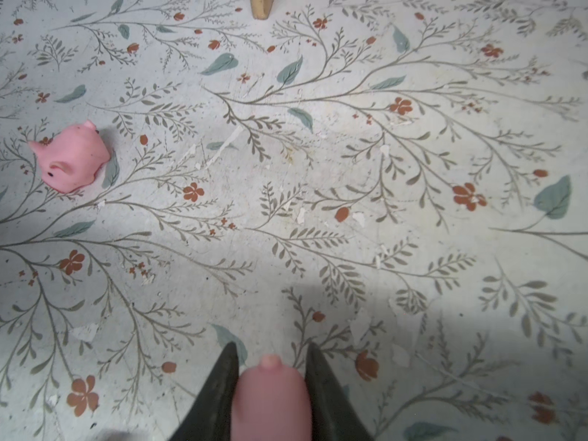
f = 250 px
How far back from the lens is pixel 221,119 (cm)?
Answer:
The depth is 18.6 centimetres.
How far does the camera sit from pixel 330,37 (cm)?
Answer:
It's 21.4 centimetres away.
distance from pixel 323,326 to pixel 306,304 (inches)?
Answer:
0.5 inches or so.
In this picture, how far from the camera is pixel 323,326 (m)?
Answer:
Around 0.141 metres.
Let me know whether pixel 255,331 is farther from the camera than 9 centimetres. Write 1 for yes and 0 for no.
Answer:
1
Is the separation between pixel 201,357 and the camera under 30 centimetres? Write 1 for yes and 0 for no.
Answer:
1
